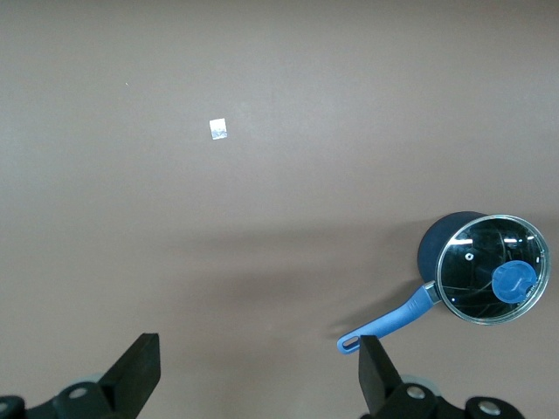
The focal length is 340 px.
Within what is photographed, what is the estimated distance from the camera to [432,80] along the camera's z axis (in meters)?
0.541

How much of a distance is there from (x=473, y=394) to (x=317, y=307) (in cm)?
34.3

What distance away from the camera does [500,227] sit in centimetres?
50.5

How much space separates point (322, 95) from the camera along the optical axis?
21.33 inches

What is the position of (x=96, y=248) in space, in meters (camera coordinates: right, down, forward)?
(-0.316, 0.060, 0.573)

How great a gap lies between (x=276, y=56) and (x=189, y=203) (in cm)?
27.5

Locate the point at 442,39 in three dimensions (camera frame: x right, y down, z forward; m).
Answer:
(0.254, -0.275, 0.532)

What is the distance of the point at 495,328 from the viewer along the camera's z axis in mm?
606

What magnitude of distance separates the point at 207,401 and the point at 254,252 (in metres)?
0.297

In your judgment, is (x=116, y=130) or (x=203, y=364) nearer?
(x=116, y=130)

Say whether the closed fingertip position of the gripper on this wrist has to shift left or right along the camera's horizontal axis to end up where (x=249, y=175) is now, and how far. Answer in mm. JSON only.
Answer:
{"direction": "left", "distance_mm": 44}

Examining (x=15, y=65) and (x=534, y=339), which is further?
(x=534, y=339)

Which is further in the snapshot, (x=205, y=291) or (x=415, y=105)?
(x=205, y=291)

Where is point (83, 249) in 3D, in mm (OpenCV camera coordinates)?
(-339, 61, 573)

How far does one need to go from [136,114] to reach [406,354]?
62.4cm

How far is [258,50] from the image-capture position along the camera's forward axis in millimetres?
530

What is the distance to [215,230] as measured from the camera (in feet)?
1.873

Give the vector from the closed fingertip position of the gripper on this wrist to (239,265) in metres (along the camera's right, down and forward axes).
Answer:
(-0.062, 0.028, 0.416)

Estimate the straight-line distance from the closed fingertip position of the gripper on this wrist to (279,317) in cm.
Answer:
44.8

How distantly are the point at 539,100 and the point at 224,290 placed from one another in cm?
61.1

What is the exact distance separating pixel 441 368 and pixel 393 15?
61.4 centimetres

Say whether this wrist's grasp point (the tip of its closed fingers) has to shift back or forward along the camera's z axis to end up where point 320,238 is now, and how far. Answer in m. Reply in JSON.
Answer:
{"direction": "forward", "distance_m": 0.412}

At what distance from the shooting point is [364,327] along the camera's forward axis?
50.0 cm

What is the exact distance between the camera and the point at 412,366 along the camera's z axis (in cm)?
61.4

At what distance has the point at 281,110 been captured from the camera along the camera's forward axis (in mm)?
544
